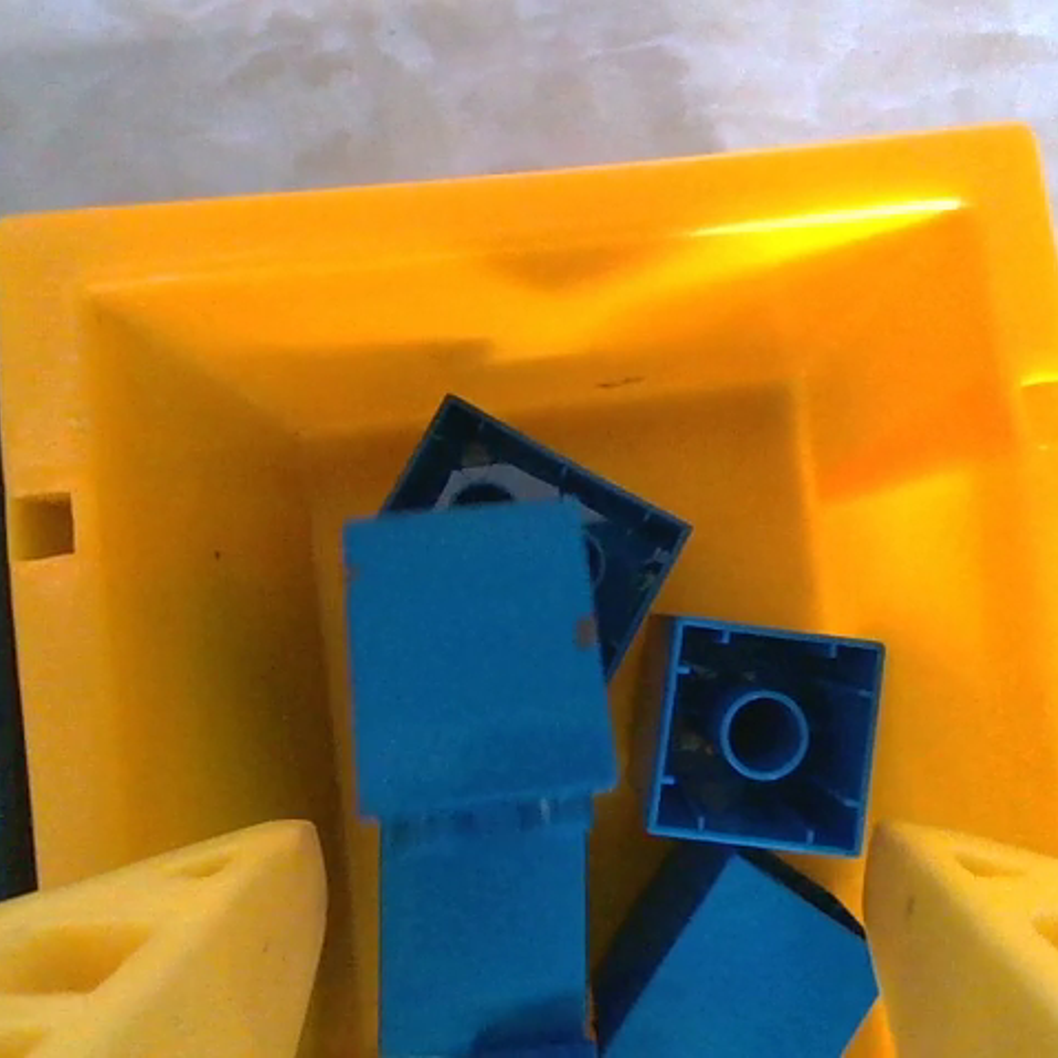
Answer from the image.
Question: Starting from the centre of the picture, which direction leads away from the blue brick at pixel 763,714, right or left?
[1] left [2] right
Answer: 1

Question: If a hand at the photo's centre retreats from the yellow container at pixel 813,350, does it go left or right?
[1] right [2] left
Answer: 2

